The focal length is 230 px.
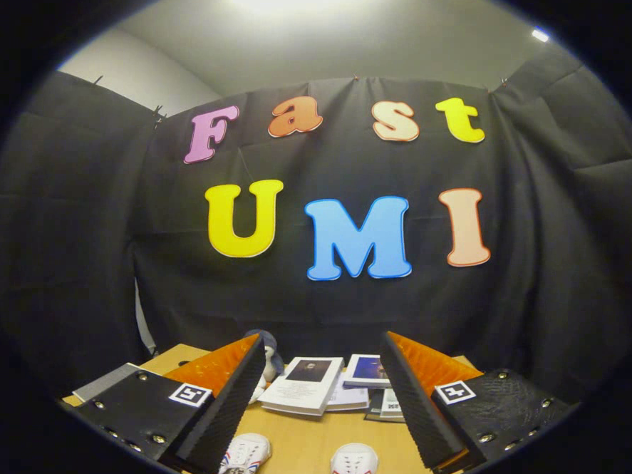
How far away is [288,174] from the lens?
86.1cm

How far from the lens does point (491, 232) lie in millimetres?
694

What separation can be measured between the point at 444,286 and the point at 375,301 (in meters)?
0.255

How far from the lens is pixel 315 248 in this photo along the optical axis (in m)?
0.800

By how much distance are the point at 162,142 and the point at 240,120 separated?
0.552m

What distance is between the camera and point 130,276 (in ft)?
3.059

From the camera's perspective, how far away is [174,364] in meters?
0.627

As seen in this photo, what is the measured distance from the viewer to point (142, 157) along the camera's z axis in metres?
1.030

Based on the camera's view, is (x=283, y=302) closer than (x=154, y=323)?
Yes

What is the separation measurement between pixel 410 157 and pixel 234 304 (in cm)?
93.2

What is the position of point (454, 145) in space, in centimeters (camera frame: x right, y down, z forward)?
(55.1, -42.9, 75.3)

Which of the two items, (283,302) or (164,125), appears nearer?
(283,302)

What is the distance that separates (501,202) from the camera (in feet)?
2.267

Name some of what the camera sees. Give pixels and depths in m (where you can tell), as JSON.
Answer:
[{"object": "wooden worktop", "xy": [306, 447]}, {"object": "blue-covered book", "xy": [367, 371], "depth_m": 0.502}, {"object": "grey flat sheet", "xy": [102, 383]}]

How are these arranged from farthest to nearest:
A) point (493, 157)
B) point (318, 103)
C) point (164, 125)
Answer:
point (164, 125) → point (318, 103) → point (493, 157)

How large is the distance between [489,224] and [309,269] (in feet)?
2.298

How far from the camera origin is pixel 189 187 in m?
0.955

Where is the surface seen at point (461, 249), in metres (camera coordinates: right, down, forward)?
(0.511, 0.047, 0.710)
